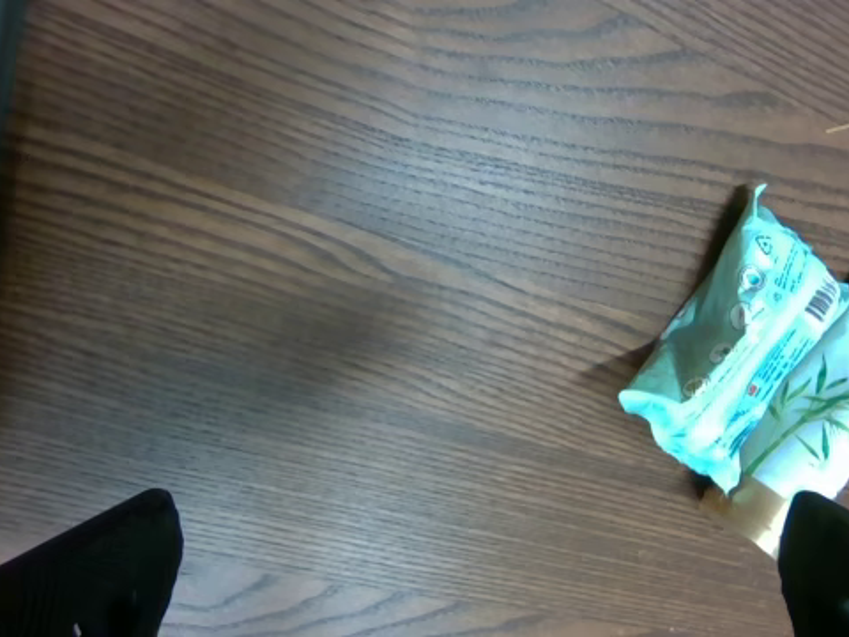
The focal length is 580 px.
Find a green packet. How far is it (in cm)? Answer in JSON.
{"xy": [754, 319], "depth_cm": 26.0}
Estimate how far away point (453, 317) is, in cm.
25.5
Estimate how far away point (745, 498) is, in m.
0.296
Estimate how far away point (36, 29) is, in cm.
19.8
